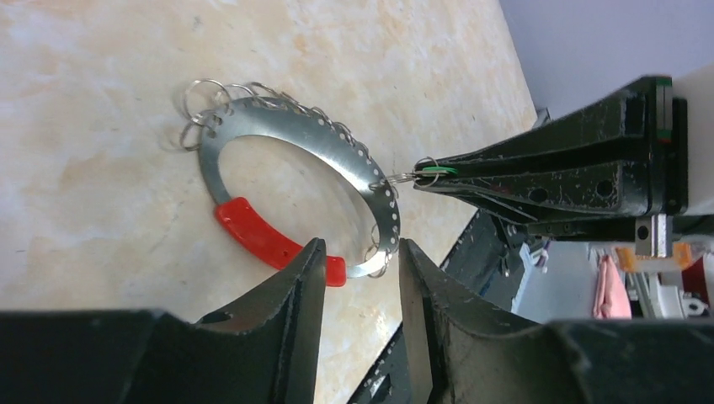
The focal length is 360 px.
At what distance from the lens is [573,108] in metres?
0.683

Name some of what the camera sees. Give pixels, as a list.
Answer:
- keyring (286, 122)

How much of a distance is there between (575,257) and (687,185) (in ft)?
1.919

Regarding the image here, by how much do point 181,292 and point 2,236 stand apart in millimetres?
64

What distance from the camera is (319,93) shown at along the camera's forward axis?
9.82 inches

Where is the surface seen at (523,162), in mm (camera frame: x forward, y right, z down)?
(194, 86, -21)

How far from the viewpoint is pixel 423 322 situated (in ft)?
0.288

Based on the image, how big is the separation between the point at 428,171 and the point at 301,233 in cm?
8.6

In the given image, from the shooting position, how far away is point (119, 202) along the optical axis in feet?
0.490

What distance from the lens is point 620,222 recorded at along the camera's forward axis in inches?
6.80

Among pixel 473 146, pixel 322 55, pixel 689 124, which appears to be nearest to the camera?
pixel 689 124

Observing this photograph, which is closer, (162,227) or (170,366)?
(170,366)

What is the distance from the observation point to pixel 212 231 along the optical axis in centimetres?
17.7

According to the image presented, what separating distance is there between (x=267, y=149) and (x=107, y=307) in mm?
109

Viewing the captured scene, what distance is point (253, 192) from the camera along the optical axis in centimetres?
19.7

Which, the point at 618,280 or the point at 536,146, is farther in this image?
the point at 618,280

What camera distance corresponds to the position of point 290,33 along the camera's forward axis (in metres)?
0.239

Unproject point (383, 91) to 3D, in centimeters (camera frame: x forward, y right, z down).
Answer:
(30.8, 1.7, -9.4)
